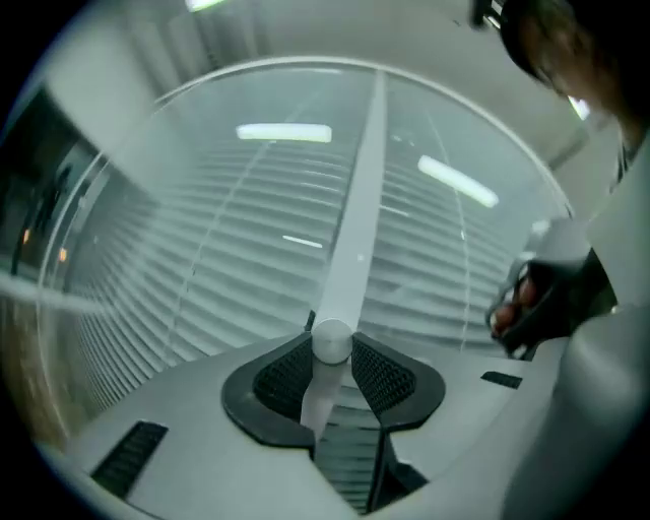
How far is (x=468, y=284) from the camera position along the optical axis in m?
0.177

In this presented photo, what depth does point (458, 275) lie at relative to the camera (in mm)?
181

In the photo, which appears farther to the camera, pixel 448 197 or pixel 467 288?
pixel 448 197

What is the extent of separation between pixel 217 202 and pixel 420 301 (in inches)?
12.18

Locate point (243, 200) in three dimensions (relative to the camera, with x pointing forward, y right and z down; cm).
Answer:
(19.6, -12.0, -8.4)

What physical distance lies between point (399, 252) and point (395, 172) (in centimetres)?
16.1

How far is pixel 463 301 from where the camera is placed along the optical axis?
0.167 m

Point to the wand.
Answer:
(355, 235)

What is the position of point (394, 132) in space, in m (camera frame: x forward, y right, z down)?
(0.299, 0.169, -0.315)

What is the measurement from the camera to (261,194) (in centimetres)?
20.1

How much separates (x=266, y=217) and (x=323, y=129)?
0.756 ft

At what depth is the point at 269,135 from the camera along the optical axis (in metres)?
0.246

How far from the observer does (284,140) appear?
24.6 cm

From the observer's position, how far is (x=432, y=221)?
20.9 cm

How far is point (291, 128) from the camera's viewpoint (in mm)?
255

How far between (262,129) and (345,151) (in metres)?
0.191

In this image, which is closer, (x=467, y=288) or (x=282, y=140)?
(x=467, y=288)
